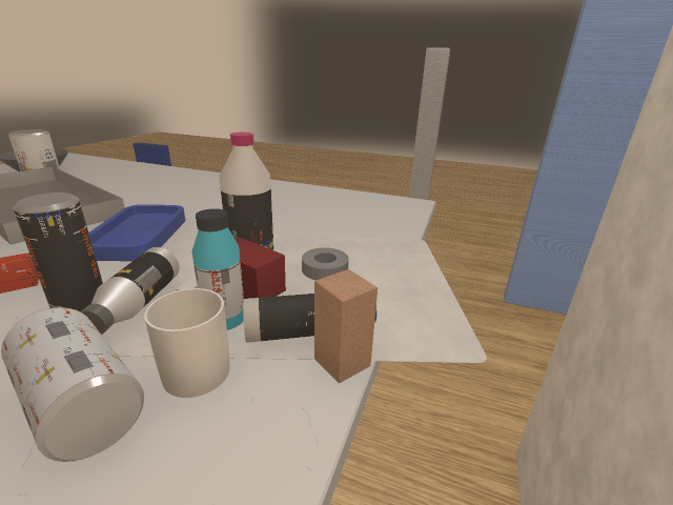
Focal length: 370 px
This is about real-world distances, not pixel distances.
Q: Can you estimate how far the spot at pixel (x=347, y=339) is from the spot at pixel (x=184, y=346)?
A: 13.3 centimetres
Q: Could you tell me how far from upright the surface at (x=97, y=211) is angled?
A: 0°
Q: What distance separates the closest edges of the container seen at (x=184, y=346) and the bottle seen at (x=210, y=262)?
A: 3.0 centimetres
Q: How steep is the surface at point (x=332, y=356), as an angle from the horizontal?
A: 90°
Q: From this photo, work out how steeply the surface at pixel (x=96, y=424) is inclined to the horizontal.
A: 90°
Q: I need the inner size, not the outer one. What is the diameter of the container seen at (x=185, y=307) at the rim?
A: 5.9 centimetres
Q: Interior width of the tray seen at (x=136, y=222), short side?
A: 8.8 centimetres
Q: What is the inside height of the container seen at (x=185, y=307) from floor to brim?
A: 6.9 centimetres
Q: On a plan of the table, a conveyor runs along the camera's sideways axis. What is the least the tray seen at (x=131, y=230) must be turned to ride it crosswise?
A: 2°
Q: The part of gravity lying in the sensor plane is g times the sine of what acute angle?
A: 64°
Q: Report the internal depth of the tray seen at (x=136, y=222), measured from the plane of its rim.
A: 1.4 centimetres
